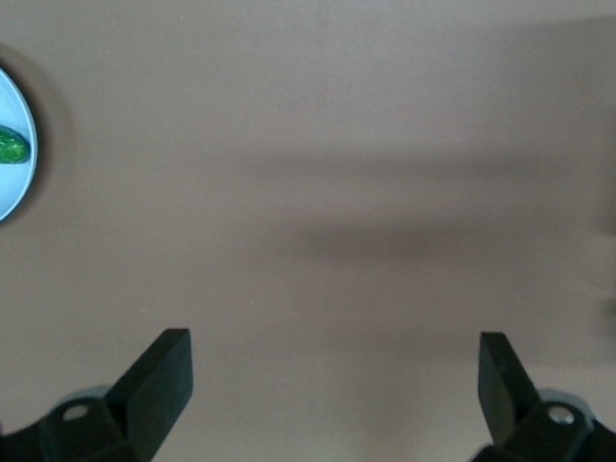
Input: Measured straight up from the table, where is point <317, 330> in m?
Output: 0.000
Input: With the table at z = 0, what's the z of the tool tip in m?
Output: 0.408
